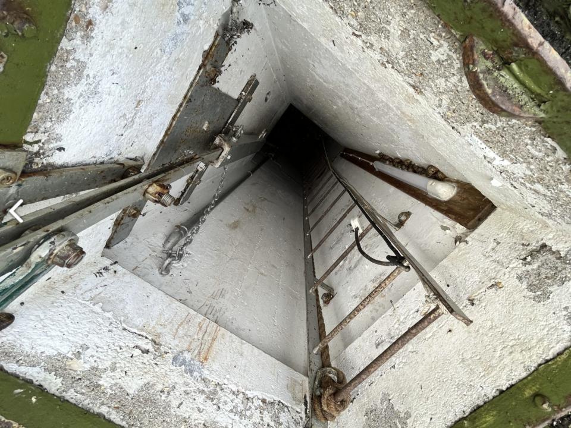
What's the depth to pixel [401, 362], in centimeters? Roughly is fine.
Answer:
~95 centimeters
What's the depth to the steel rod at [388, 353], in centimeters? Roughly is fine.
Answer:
~86 centimeters
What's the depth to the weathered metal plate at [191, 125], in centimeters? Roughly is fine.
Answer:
~119 centimeters
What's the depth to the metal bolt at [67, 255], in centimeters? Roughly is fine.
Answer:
~67 centimeters
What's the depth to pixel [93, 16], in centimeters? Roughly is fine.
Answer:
~69 centimeters
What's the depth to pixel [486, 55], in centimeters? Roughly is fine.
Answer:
~57 centimeters
